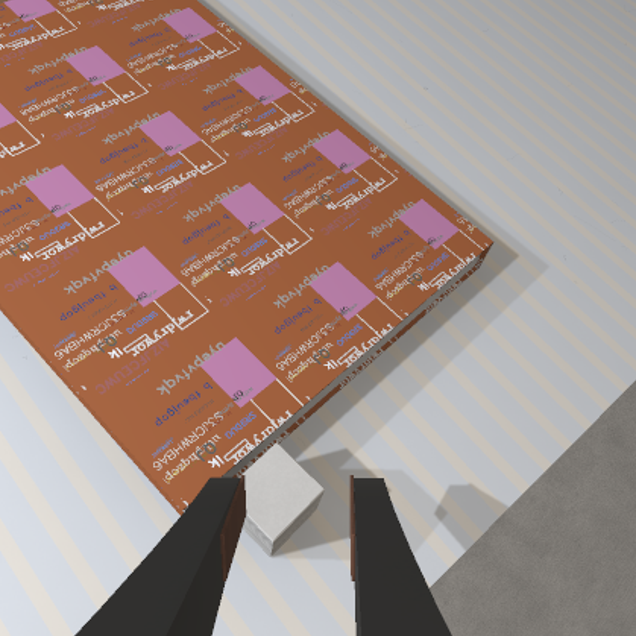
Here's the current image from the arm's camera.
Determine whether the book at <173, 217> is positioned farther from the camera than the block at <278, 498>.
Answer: yes
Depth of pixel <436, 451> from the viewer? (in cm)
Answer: approx. 22.8cm
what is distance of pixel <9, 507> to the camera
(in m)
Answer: approx. 0.204m
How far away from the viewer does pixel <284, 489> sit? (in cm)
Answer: approx. 18.5cm
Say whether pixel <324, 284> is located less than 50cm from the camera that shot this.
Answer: yes
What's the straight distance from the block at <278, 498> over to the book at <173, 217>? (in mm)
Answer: approx. 126mm
